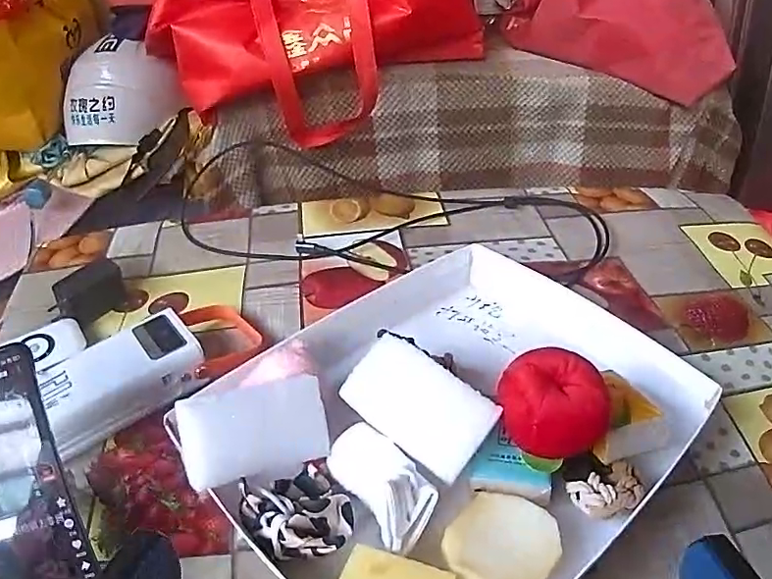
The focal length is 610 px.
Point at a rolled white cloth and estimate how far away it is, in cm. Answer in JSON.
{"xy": [386, 484], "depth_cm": 33.1}
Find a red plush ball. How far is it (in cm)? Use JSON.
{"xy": [552, 400], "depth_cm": 34.3}
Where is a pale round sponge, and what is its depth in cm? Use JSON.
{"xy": [501, 548], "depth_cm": 32.6}
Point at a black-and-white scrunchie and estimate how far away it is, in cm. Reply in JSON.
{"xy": [295, 516], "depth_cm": 32.3}
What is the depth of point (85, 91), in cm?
68.9
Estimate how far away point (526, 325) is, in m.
0.501
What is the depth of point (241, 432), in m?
0.334
